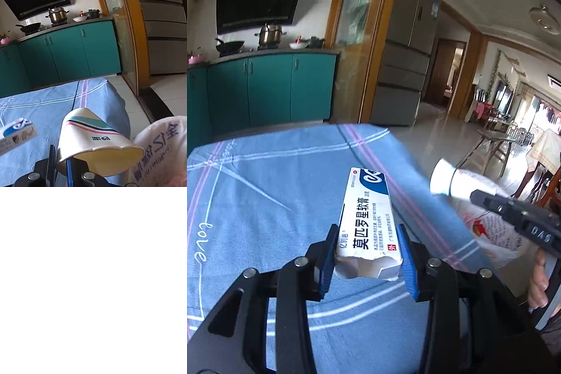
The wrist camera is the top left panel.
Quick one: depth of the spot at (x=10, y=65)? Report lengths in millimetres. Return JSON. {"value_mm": 1380}
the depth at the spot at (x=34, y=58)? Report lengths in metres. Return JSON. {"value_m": 1.695}
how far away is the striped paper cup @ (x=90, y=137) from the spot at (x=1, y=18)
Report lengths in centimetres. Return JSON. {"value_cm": 263.0}
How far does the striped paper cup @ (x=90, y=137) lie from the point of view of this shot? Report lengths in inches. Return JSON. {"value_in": 4.6}
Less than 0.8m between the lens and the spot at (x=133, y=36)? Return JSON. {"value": false}
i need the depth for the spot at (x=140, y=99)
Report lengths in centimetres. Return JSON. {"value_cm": 126.8}
